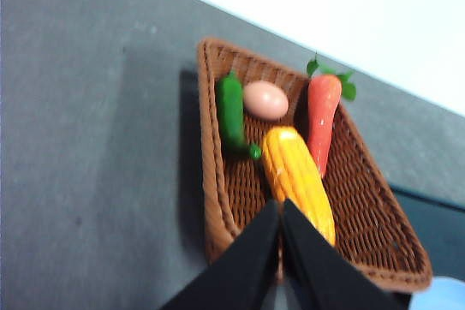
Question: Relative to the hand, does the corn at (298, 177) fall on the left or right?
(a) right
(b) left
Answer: (a) right

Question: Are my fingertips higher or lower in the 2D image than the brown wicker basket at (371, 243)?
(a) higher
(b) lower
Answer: (a) higher

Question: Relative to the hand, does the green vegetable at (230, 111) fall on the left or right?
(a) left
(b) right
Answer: (a) left

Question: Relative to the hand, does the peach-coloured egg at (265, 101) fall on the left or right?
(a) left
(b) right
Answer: (a) left

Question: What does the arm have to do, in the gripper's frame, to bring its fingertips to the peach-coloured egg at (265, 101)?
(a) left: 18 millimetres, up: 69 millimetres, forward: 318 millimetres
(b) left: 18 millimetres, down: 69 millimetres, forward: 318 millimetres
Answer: (b) left: 18 millimetres, down: 69 millimetres, forward: 318 millimetres

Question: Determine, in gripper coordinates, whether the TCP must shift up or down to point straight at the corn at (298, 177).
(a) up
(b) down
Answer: (b) down

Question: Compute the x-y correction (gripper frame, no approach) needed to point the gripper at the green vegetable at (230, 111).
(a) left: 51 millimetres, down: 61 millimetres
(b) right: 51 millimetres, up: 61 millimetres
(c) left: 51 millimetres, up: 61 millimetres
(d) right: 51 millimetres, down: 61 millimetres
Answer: (a) left: 51 millimetres, down: 61 millimetres

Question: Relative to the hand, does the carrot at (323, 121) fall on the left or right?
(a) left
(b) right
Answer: (b) right

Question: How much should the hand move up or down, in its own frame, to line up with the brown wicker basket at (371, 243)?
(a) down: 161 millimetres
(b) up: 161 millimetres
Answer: (a) down: 161 millimetres

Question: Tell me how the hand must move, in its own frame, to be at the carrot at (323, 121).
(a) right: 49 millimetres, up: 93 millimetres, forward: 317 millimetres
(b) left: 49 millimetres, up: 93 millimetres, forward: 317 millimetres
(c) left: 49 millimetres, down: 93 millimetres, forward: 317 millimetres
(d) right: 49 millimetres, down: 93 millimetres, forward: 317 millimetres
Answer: (d) right: 49 millimetres, down: 93 millimetres, forward: 317 millimetres

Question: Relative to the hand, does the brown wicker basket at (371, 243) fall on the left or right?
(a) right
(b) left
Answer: (a) right

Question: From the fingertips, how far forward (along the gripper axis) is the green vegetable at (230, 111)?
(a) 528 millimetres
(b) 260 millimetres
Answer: (b) 260 millimetres

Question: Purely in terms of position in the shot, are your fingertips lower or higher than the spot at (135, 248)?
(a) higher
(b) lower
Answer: (a) higher

